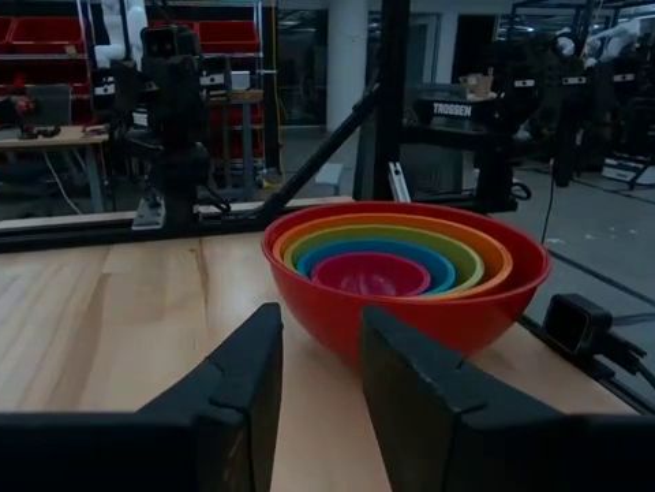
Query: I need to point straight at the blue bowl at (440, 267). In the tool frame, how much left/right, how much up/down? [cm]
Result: The in-plane displacement from the gripper axis to the blue bowl at (440, 267) amounts to 13.8 centimetres right and 11.1 centimetres down.
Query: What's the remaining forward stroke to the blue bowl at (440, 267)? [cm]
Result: 31.1 centimetres more.
